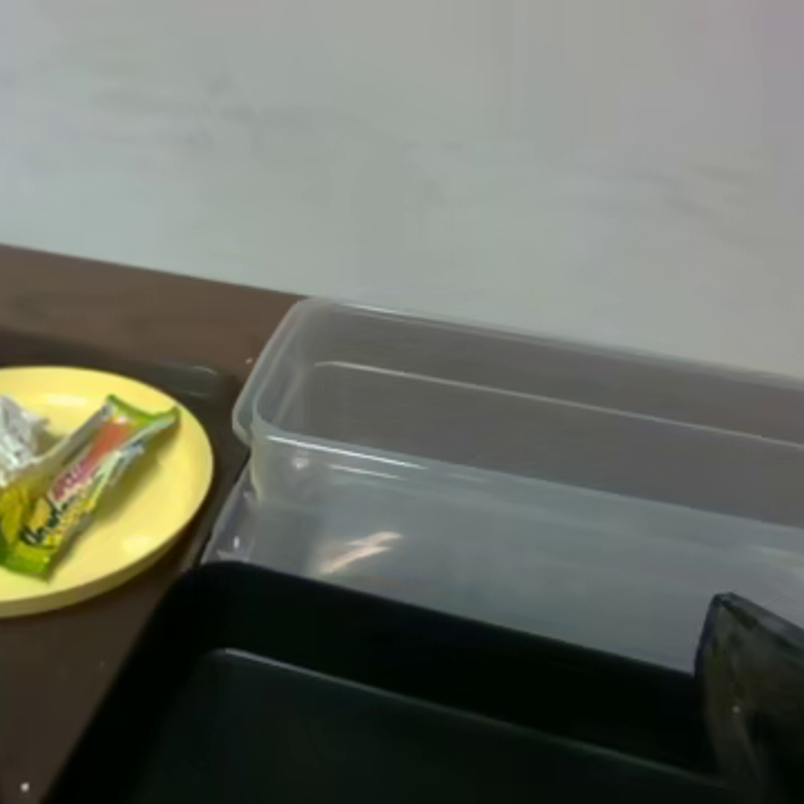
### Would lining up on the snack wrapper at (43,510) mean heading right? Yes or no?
No

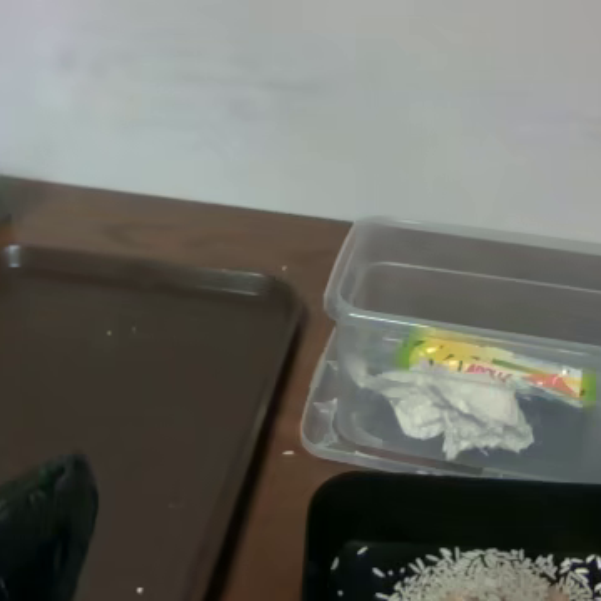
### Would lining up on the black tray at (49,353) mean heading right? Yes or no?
No

